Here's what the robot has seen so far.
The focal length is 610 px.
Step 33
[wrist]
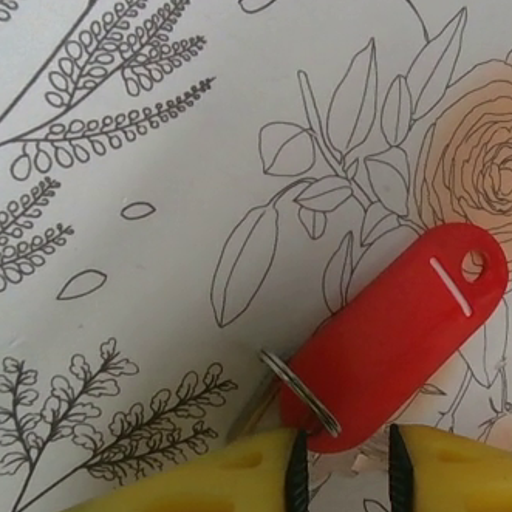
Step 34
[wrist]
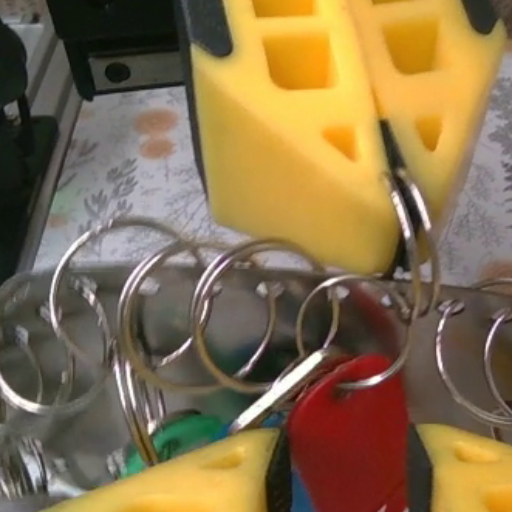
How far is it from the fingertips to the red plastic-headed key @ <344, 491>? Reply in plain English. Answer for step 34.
Estimated at 20 millimetres.

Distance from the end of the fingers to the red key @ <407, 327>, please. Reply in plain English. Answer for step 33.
It's 22 millimetres.

